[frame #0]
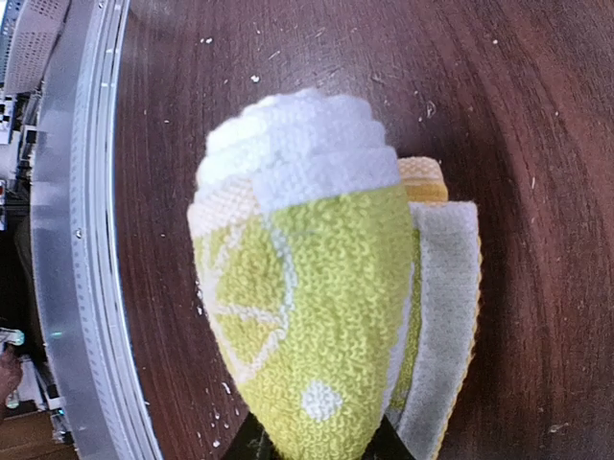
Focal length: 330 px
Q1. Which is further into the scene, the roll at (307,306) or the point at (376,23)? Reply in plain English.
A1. The point at (376,23).

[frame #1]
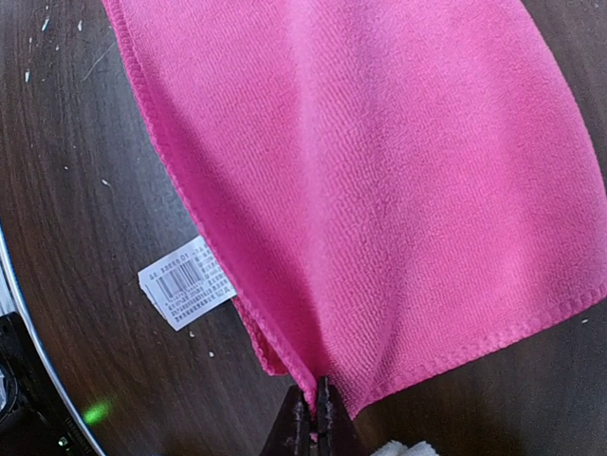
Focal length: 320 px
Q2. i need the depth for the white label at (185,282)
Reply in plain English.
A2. I'd say 10.8 centimetres.

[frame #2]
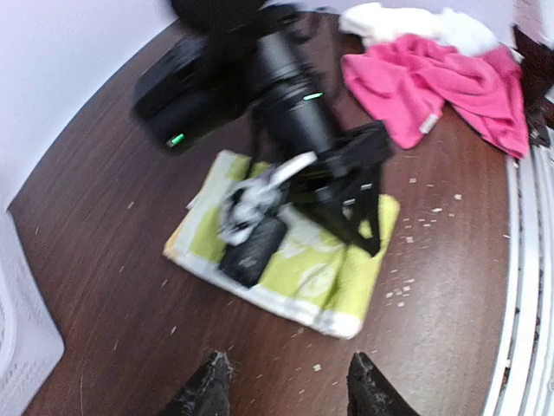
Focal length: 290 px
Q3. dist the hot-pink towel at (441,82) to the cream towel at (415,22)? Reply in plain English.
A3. Estimated: 14.3 centimetres.

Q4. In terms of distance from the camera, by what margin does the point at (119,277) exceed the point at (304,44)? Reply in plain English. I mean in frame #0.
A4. Close to 9.5 centimetres.

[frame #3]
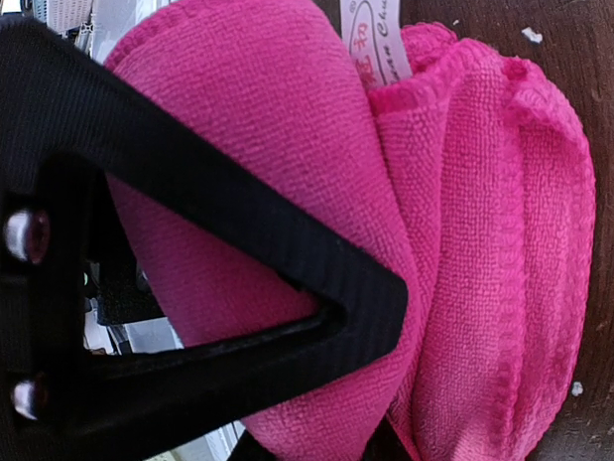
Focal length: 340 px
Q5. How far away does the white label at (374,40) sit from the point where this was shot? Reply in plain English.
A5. Roughly 7.2 centimetres from the viewpoint.

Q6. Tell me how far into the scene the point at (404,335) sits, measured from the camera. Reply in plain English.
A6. That's 6.2 centimetres.

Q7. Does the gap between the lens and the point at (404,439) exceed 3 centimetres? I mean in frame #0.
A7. yes

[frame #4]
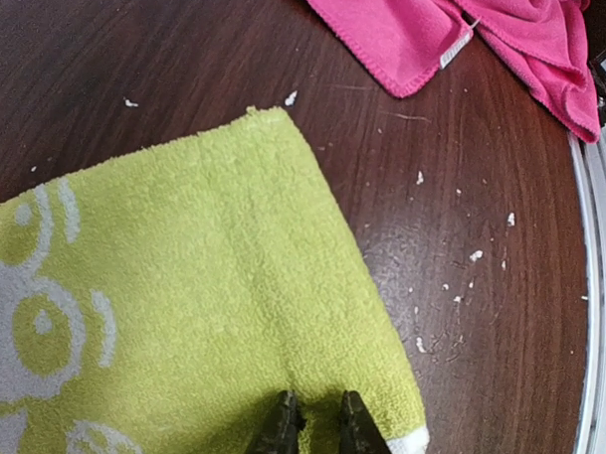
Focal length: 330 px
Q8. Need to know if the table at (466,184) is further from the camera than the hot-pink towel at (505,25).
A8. no

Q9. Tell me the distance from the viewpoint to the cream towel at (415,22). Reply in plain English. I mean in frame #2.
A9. Its depth is about 36.5 centimetres.

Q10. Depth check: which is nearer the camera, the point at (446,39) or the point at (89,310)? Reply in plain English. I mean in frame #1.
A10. The point at (446,39) is closer.

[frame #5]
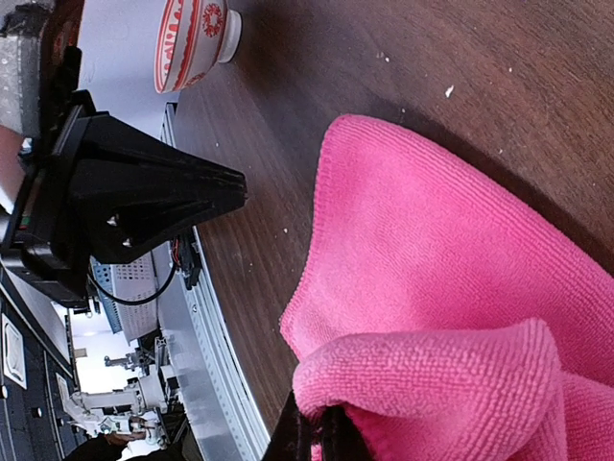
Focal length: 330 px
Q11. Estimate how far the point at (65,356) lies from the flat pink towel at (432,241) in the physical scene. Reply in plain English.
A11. Around 715.6 centimetres, point to point.

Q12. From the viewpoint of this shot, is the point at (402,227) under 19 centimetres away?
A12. yes

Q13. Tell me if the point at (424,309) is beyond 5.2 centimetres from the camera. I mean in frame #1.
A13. yes

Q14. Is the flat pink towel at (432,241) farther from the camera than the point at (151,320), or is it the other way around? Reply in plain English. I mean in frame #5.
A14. It would be the point at (151,320).

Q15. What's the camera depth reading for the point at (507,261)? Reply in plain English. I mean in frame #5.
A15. It's about 8.3 centimetres away.

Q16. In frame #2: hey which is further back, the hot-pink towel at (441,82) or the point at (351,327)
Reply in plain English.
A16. The hot-pink towel at (441,82) lies farther out.

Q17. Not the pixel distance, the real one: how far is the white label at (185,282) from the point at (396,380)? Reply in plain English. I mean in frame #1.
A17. Just about 8.4 centimetres.

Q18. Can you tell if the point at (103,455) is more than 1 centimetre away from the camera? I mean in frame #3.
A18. yes

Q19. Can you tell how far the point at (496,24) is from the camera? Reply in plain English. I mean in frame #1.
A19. About 8.4 centimetres.

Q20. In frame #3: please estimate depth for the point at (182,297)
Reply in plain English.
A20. Roughly 5.6 centimetres.

